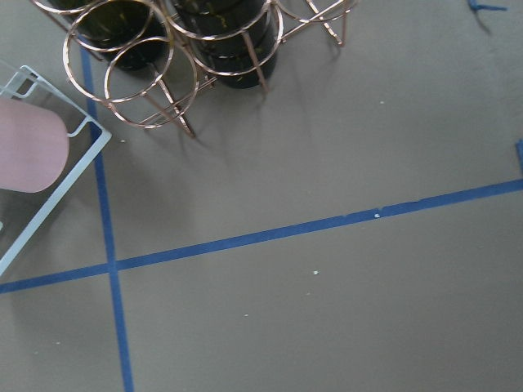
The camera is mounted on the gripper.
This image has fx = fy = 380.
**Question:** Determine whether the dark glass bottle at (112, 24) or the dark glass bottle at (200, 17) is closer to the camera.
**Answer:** the dark glass bottle at (200, 17)

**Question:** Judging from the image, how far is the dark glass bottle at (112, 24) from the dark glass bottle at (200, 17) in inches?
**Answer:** ~4.2 inches

